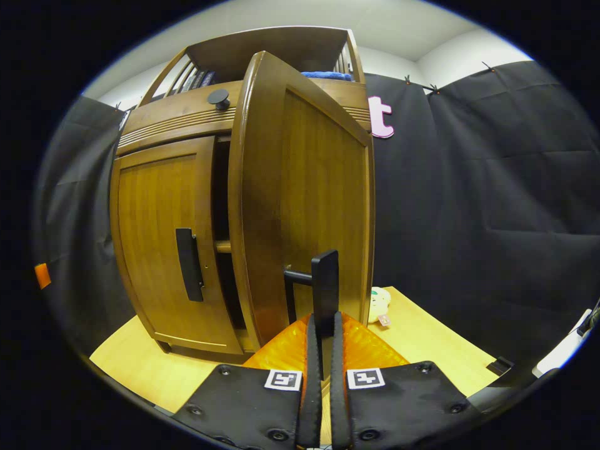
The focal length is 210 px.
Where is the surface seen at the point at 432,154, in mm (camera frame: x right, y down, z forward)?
(695, -440, 845)

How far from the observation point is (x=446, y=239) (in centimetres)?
82.1

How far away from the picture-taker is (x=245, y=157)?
10.5cm

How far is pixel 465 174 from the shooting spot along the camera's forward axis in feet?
2.363

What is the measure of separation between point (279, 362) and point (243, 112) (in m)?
0.154

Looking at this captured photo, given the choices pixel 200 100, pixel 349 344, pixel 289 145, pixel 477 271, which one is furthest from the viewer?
pixel 477 271

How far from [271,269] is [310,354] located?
0.065m

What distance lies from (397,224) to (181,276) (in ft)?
3.052

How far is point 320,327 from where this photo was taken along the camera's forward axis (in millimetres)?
104

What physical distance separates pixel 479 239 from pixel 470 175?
1.193 ft

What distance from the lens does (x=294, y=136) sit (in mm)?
136

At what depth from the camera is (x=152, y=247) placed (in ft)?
0.725

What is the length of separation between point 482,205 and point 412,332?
792mm

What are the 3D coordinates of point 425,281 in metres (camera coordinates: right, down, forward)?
(0.669, 0.348, 0.889)

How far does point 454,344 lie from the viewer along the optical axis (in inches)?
8.30

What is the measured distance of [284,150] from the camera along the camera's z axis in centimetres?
13.0

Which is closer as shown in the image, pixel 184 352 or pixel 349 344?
pixel 349 344

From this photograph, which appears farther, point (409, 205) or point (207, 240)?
point (409, 205)

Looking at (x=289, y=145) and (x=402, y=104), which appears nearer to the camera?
(x=289, y=145)

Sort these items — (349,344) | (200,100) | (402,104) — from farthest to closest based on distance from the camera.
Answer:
(402,104), (200,100), (349,344)

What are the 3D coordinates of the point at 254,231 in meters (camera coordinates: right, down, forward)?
(-0.026, 0.004, 0.114)

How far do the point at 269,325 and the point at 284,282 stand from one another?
3.7 cm

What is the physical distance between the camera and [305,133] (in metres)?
0.144
